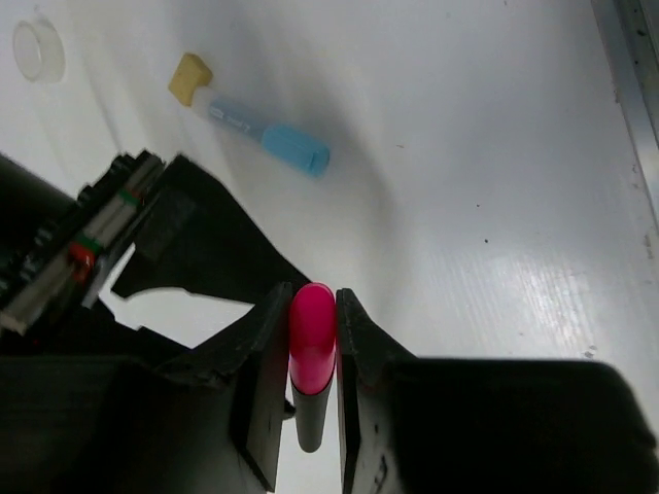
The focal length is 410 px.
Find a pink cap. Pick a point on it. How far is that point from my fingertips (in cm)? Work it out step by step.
Where the fingertips would meet: pixel (313, 296), depth ≈ 14.9 cm
Pink cap: pixel (312, 318), depth ≈ 11.0 cm
Forward = object depth − fingertip depth = 11.0 − 14.9 = -3.9 cm
Right of the fingertips ≈ 0.1 cm
Down from the fingertips ≈ 0.2 cm
Straight-line distance = √(forward² + right² + down²) = √((-3.9)² + 0.1² + 0.2²) = 3.9 cm
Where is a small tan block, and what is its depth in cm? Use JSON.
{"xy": [193, 74], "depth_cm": 29.4}
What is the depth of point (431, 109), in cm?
23.3
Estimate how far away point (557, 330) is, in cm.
23.2
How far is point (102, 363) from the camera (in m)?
0.034
